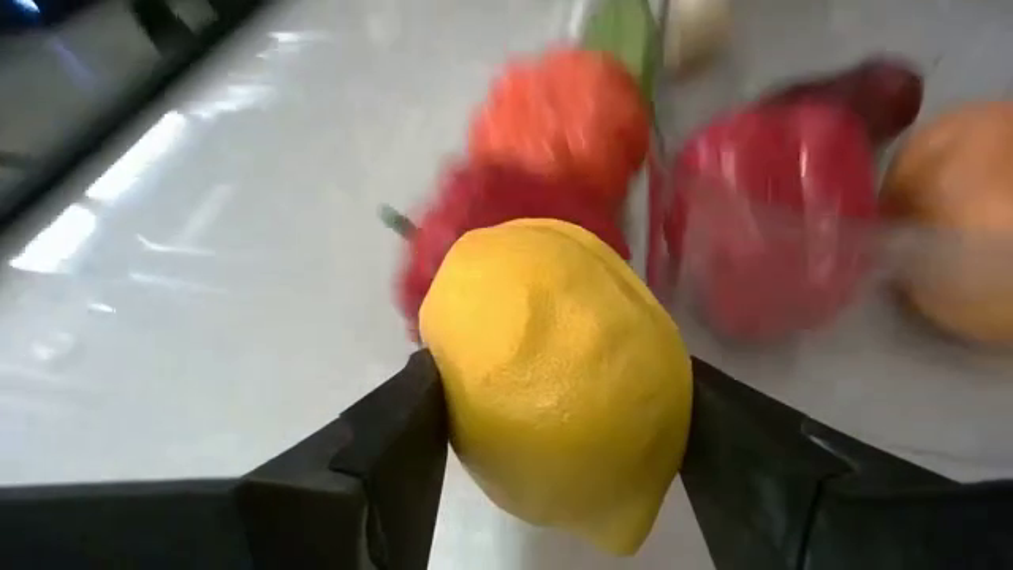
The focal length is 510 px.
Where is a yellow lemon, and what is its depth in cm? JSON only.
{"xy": [550, 333], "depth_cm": 8.1}
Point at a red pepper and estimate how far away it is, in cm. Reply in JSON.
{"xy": [491, 195], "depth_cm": 15.4}
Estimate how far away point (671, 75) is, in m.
0.307
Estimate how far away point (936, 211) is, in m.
0.170
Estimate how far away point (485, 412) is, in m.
0.083
